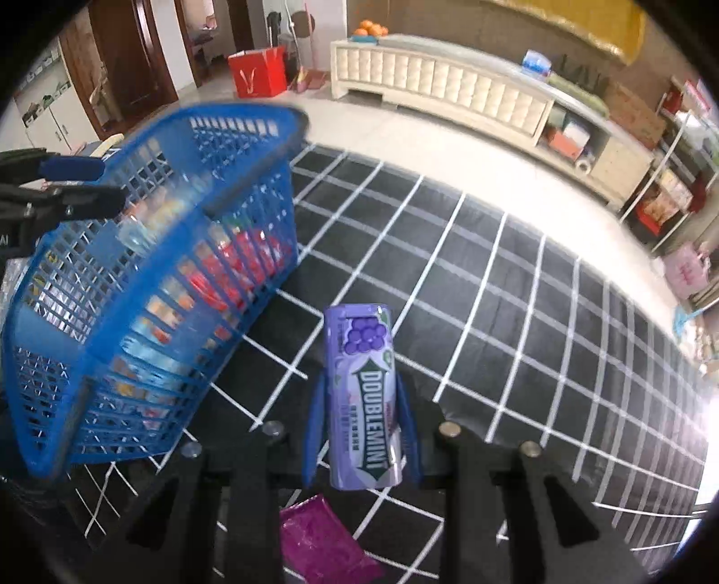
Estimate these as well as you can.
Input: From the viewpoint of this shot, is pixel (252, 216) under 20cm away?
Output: Yes.
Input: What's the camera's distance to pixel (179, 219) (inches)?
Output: 3.6in.
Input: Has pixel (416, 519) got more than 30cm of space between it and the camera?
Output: No.
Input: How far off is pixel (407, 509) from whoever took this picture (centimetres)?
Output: 14.0cm.
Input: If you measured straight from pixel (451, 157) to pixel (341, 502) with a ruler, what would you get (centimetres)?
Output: 119.2cm.
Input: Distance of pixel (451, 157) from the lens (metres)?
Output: 1.018m.
